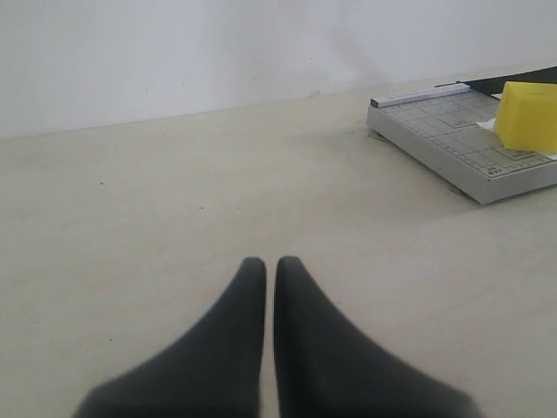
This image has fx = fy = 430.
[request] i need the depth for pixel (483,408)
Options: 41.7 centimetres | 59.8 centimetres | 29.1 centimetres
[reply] 29.1 centimetres
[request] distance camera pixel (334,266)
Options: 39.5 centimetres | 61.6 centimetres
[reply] 39.5 centimetres
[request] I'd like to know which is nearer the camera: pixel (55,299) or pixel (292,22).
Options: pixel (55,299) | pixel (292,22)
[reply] pixel (55,299)
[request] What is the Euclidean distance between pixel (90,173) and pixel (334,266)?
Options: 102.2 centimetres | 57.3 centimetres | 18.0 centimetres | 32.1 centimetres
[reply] 32.1 centimetres
